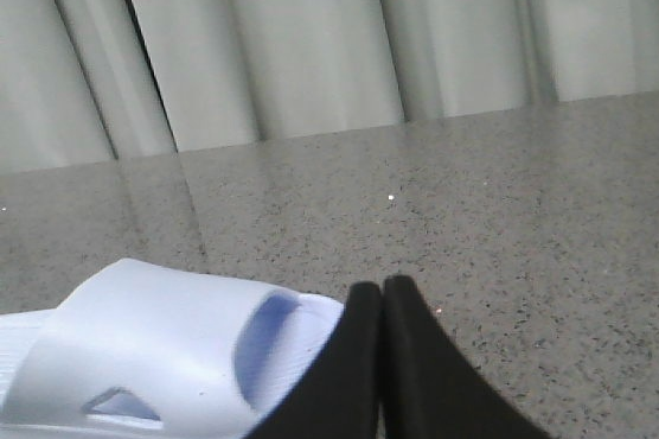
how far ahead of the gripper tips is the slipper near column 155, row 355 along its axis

0.090 metres

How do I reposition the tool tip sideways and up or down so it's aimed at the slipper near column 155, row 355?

left by 0.088 metres, down by 0.078 metres

